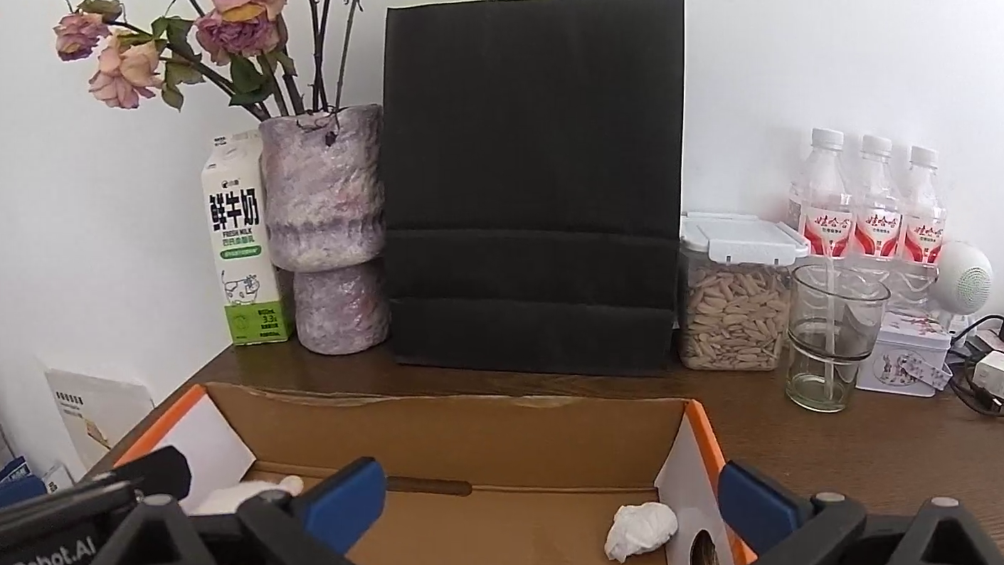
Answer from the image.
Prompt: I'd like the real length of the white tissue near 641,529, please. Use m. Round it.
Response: 0.04 m.

